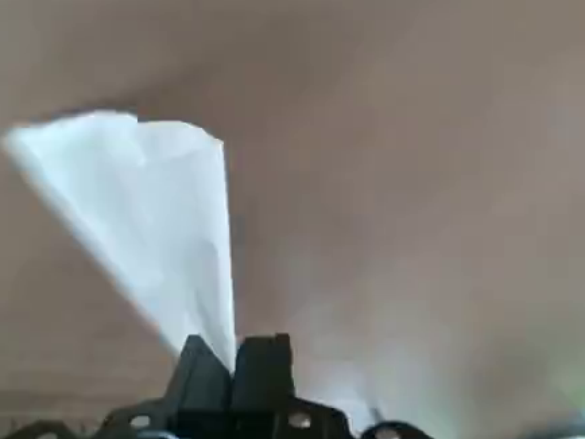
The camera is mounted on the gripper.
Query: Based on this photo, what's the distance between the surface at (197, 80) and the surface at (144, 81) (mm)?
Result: Approximately 23 millimetres.
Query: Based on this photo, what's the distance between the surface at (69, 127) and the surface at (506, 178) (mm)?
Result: Approximately 237 millimetres.
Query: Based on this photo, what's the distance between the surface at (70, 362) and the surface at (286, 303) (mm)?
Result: Approximately 130 millimetres.
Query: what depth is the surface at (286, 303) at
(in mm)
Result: I'd estimate 316 millimetres.
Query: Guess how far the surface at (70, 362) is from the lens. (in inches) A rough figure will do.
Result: That's 12 inches.
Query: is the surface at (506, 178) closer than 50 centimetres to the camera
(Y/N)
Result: Y.
